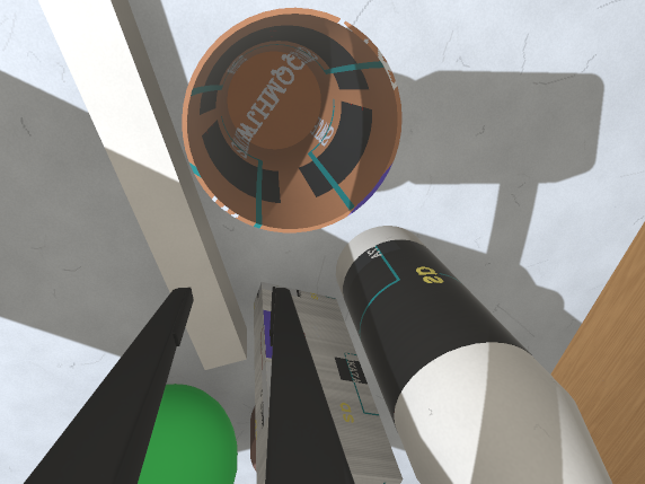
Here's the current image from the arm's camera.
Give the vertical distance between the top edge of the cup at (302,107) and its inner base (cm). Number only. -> 6.8
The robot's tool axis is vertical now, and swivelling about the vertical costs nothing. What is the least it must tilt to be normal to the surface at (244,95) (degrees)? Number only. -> 0
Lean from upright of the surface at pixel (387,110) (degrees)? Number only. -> 2
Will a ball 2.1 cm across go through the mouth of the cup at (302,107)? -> Yes
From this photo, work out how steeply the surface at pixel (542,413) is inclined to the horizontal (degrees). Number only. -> 69
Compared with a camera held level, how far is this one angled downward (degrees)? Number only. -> 61
